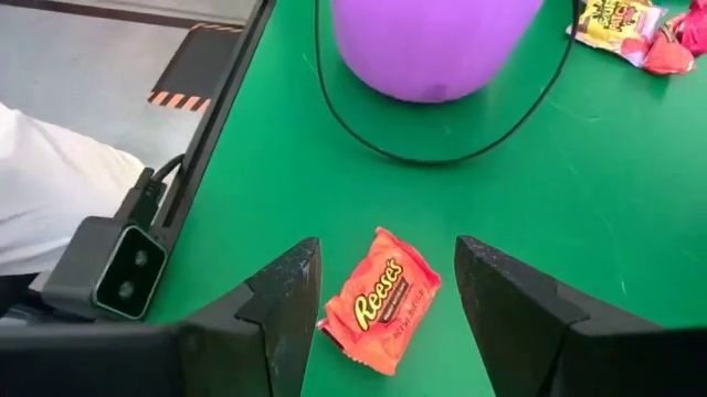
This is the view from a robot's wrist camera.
In terms of horizontal position, is the gripper to the right of the purple bucket at <425, 49>? Answer yes or no.
No
Tell me the move, in the camera's own directions (left/right, up/down, forward/back), that brings the purple bucket at <425, 49> to where the orange packet at <377, 310> is.
0.035 m left, 0.161 m down, 0.038 m back
